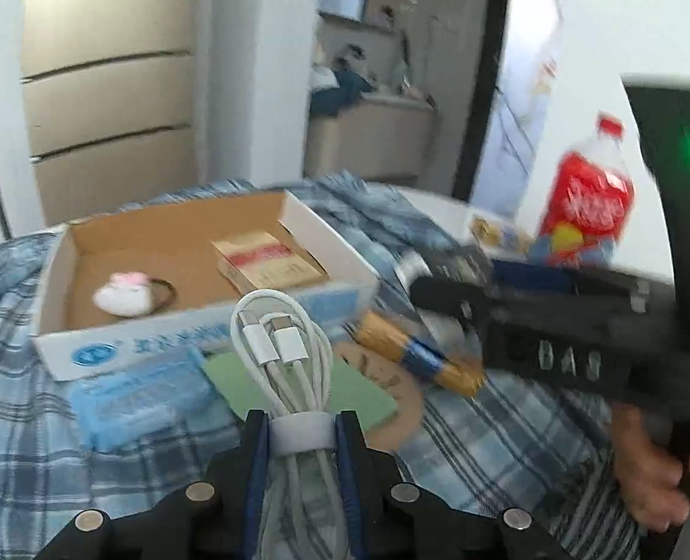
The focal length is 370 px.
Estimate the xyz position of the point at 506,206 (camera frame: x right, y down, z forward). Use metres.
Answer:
(0.904, -0.427, 1.916)

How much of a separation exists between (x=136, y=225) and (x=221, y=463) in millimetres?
320

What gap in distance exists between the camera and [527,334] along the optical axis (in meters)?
0.104

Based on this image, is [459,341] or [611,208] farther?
[611,208]

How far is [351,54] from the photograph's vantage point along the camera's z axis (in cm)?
165.9

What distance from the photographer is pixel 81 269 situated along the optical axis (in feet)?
0.948

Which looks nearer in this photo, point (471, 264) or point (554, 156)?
point (471, 264)

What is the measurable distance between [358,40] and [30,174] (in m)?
1.772

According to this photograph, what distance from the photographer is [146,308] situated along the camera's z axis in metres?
0.238

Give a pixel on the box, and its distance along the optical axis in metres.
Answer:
(204, 335), 0.221 metres

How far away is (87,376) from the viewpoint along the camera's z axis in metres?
0.190

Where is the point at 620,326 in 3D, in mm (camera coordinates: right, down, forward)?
(85, 11, 90)

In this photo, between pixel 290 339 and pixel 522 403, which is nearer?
pixel 290 339

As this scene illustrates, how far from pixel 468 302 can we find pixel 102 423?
0.179m

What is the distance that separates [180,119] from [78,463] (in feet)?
3.682

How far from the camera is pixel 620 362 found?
8.4 cm

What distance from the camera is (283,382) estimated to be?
122 millimetres

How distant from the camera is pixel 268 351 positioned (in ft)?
0.421
